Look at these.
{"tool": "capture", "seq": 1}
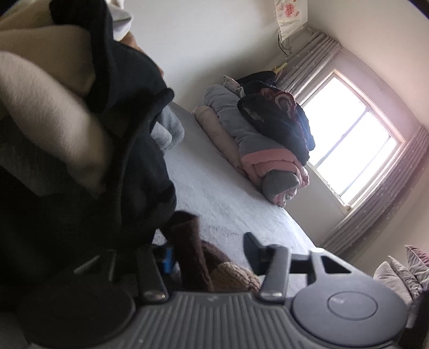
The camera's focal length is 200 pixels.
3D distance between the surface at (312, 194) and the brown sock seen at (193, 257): 2.323 meters
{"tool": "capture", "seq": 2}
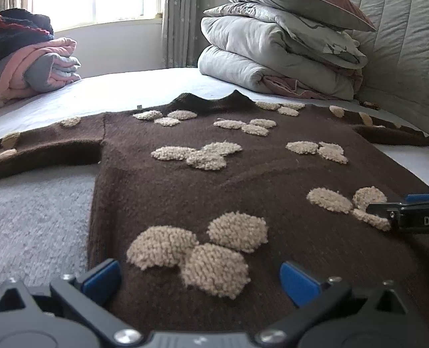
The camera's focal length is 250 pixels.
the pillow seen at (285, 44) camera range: 0.650 meters
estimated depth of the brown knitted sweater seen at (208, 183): 0.220 meters
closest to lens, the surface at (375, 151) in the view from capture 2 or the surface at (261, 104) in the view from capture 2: the surface at (375, 151) in the view from capture 2
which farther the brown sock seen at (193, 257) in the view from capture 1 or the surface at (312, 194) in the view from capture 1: the surface at (312, 194) in the view from capture 1
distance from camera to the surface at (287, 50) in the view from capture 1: 2.014 meters
